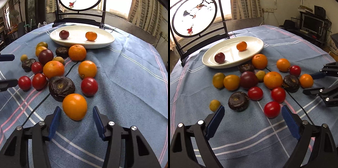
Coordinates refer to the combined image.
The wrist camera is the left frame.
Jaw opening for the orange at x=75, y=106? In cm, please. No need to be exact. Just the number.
4
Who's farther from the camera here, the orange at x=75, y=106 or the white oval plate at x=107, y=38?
white oval plate
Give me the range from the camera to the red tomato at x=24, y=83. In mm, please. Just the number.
131
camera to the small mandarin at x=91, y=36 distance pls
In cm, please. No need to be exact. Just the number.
24
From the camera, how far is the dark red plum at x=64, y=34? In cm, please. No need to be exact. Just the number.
25
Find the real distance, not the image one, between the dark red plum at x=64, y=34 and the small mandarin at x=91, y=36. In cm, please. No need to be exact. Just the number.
10
